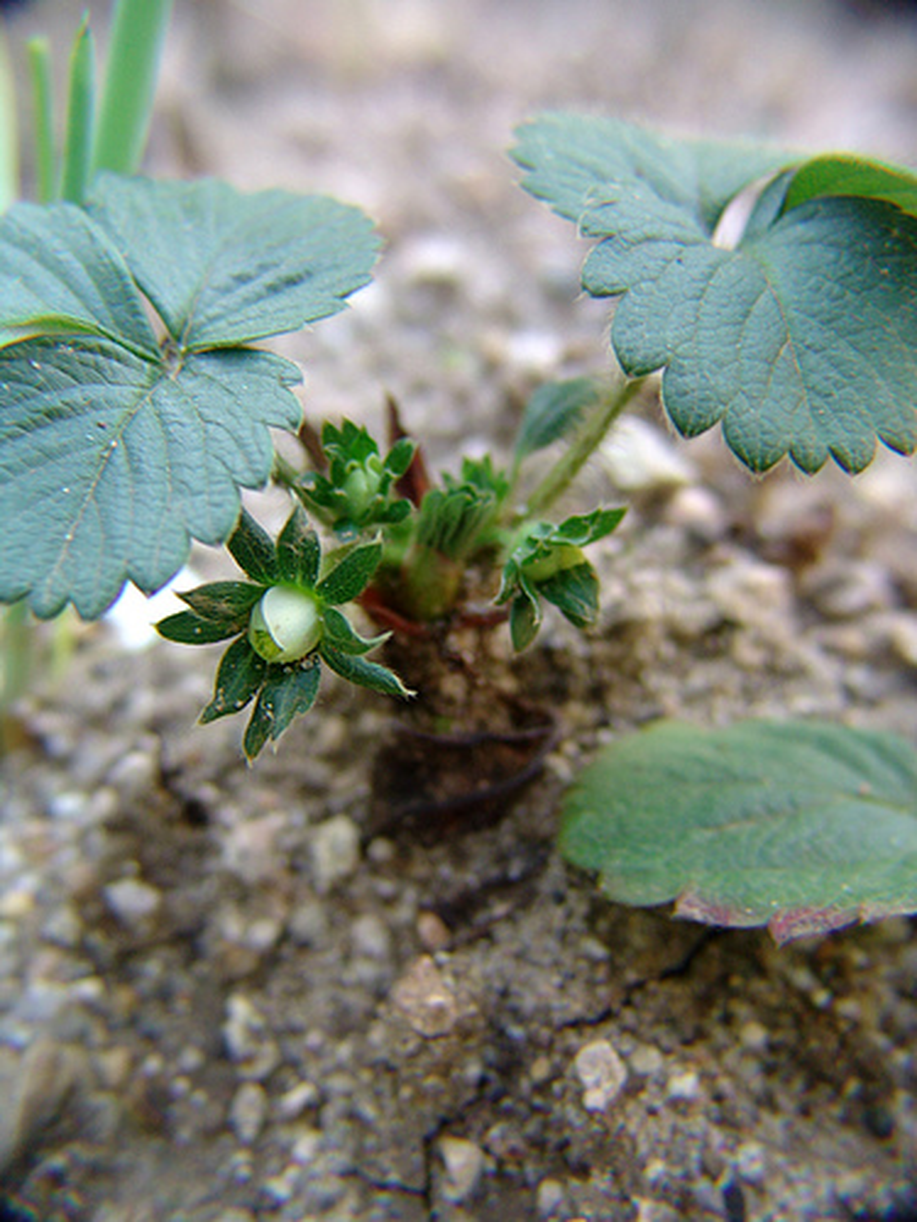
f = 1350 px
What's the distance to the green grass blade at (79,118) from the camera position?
~14.7 cm
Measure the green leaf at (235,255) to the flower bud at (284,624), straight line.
~3.9 cm
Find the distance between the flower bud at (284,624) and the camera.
~11.6 cm
